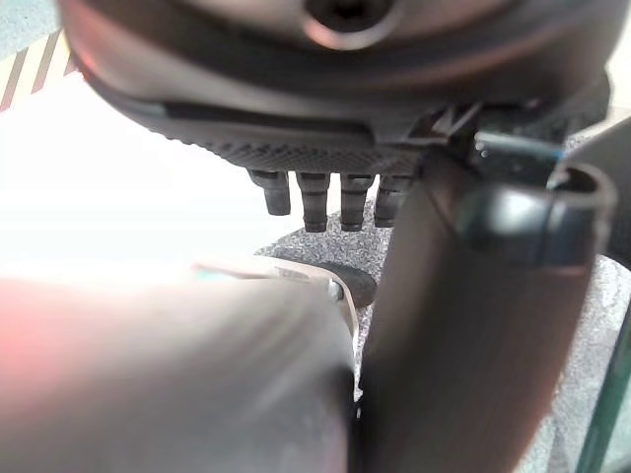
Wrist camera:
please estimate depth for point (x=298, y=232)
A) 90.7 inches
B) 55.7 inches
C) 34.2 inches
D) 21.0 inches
D)
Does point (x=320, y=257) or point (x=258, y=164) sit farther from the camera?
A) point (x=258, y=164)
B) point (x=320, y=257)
B)
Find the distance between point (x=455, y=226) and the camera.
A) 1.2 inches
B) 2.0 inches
B)
